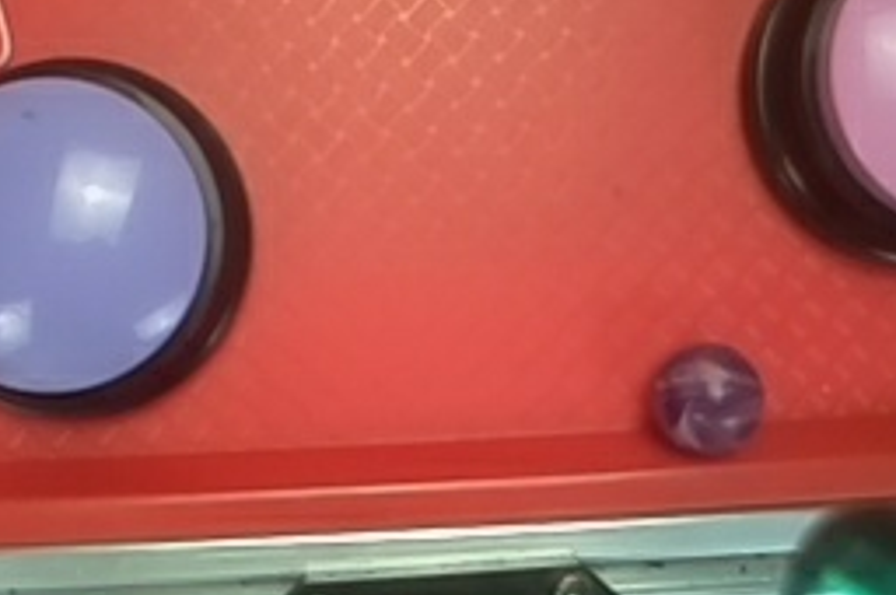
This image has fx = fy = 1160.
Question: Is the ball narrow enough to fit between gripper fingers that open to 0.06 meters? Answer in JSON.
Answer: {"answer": true}

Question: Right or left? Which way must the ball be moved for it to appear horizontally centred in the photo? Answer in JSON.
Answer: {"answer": "left"}

